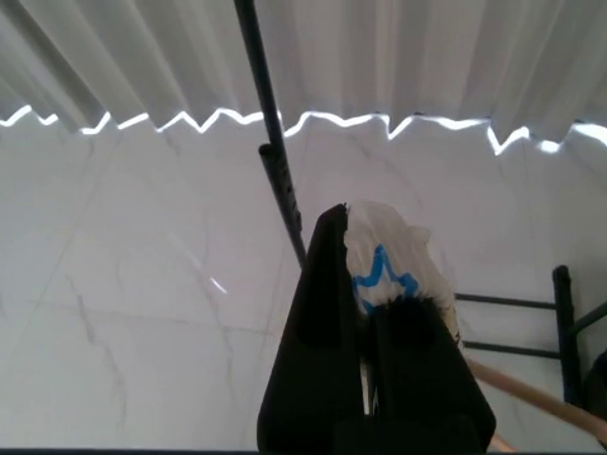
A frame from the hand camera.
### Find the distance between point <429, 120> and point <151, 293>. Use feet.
3.7

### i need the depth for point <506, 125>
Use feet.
4.5

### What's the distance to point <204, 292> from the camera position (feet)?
4.3

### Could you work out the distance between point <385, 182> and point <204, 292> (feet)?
2.4

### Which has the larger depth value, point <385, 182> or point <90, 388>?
point <385, 182>

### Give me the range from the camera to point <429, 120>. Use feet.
4.9

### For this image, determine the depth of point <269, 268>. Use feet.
4.4

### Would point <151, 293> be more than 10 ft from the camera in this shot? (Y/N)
N

